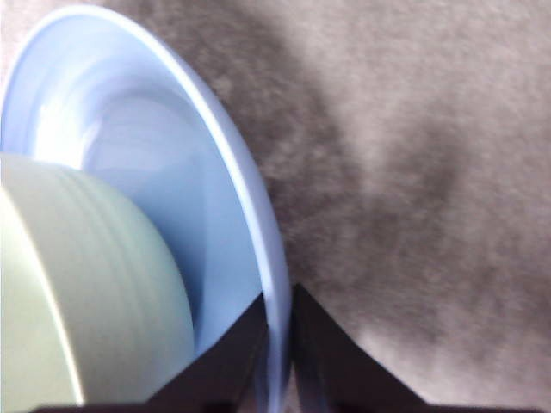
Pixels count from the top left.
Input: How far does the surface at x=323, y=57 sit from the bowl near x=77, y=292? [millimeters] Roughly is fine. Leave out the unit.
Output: 89
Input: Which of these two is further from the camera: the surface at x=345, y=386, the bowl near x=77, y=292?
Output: bowl near x=77, y=292
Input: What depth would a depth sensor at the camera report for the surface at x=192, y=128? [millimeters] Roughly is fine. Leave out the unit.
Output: 135
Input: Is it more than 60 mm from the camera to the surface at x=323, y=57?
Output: yes
